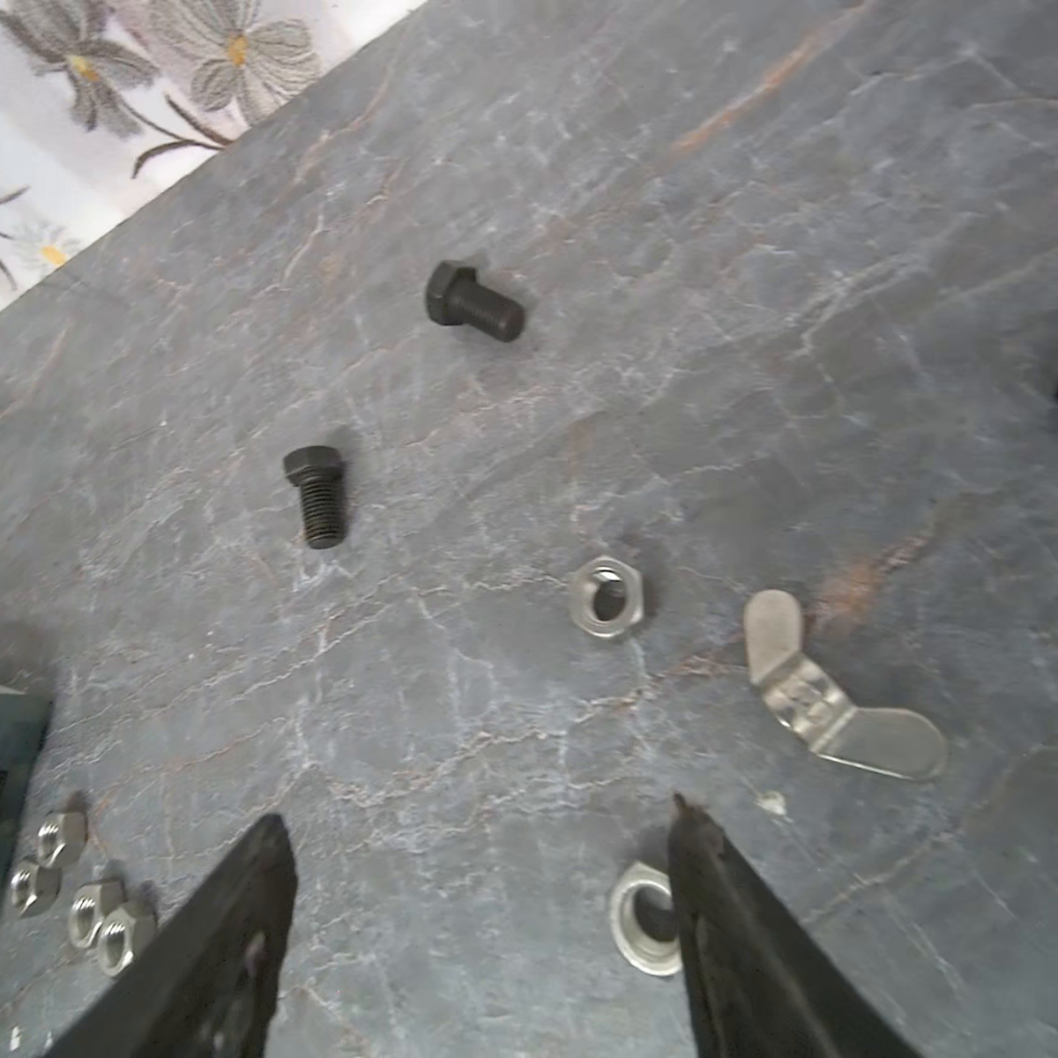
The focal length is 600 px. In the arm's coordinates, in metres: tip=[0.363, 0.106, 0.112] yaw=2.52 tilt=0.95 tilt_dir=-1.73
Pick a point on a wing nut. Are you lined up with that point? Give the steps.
Wing nut: pixel (826, 697)
Spot straight below the gripper: (656, 796)
Offset right in the image ≈ 0.050 m
Offset up in the image ≈ 0.023 m
Image right, in the arm's axes = (cos(yaw), sin(yaw)) = (cos(2.52), sin(2.52)) = (-0.813, 0.582)
Image up, in the arm's axes = (-sin(yaw), cos(yaw)) = (-0.582, -0.813)
Move = offset right * image right + offset up * image up = 0.050 * (-0.813, 0.582) + 0.023 * (-0.582, -0.813) = (-0.054, 0.010) m
New position = tip + move = (0.363, 0.106) + (-0.054, 0.010) = (0.309, 0.116) m
Distance to move = sqrt((-0.054)^2 + 0.010^2) = 0.055 m
Lined up (within 0.02 m)? 0.055 >= 0.02, so no
